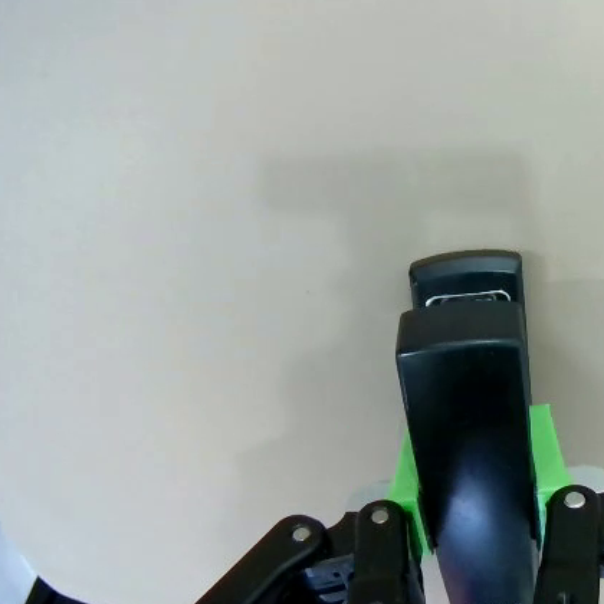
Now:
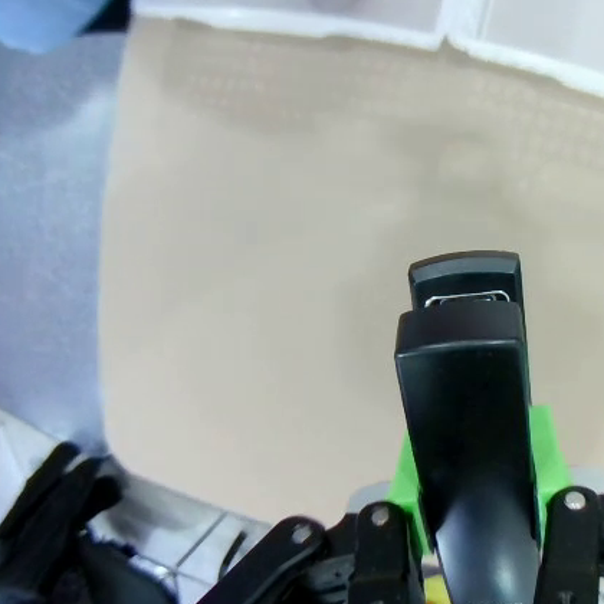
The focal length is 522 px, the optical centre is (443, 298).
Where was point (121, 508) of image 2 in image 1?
hidden
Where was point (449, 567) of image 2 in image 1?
moved
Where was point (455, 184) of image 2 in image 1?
out of view
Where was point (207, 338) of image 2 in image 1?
[97, 300]
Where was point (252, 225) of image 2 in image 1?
[156, 6]
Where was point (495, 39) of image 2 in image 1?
out of view
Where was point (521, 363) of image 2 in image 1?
on the gripper
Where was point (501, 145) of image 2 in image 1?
out of view
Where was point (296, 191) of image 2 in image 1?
out of view
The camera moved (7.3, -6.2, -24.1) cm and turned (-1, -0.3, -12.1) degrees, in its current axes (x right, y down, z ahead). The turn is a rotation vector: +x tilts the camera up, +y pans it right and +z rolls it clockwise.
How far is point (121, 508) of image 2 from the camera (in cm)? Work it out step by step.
Same point in image 1: hidden, so can't triangulate
Estimated depth ~ 161.7 cm
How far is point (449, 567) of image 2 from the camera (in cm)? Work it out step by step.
Same point in image 1: it moved, so can't triangulate
Estimated depth ~ 12.3 cm
